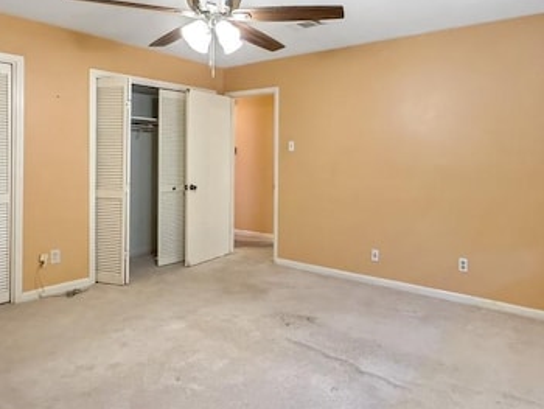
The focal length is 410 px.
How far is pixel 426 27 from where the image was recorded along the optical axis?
3343 mm

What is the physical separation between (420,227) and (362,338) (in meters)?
1.30

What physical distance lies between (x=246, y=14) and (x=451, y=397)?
2.35m

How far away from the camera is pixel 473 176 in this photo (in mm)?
3381

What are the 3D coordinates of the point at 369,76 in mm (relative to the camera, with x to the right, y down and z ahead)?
(968, -1269, 3900)

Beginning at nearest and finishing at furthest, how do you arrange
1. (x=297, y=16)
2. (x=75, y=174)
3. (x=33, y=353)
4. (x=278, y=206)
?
(x=297, y=16)
(x=33, y=353)
(x=75, y=174)
(x=278, y=206)

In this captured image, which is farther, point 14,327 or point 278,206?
point 278,206

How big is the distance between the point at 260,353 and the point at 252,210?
3.71 metres

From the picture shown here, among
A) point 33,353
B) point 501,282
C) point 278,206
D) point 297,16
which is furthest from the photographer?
point 278,206

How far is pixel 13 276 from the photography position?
3646mm

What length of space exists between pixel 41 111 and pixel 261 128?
3.06 m

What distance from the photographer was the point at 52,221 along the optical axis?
3.83 m

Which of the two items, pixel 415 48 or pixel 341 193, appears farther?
pixel 341 193

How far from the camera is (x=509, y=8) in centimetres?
285

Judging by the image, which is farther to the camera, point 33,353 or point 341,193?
point 341,193

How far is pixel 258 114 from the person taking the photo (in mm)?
6041

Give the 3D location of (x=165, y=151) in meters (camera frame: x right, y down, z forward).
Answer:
(-1.15, -0.61, 4.60)

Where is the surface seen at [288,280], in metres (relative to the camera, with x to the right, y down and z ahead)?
(0.18, 0.73, 4.23)

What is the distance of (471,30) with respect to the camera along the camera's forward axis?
324cm

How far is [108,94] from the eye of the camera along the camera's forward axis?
4039mm

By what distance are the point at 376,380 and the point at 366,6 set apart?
2506 millimetres

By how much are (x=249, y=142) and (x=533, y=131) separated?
397 cm

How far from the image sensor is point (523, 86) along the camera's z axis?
3055 millimetres
